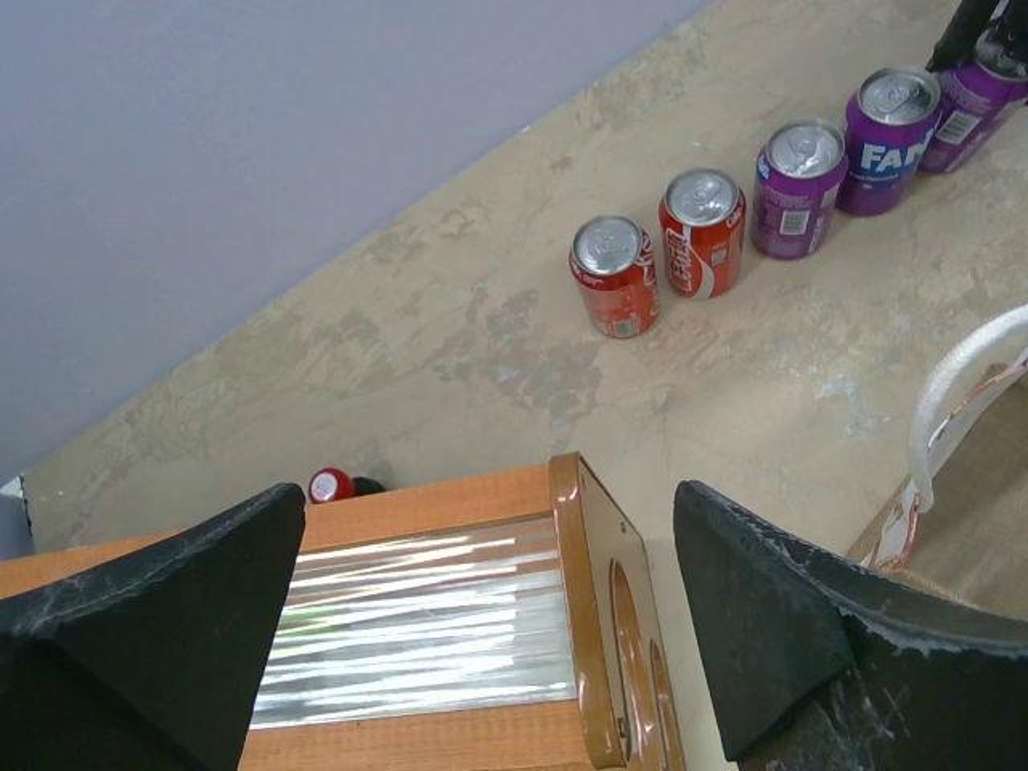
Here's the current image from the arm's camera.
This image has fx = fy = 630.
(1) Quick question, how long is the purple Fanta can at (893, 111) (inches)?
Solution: 4.4 in
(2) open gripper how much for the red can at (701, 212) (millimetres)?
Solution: 60 mm
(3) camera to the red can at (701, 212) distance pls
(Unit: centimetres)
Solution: 46.2 cm
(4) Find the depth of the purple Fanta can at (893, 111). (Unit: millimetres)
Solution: 449 mm
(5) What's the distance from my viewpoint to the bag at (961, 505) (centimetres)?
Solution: 44.9 cm
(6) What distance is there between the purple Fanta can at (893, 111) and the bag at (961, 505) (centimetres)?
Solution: 29.0 cm
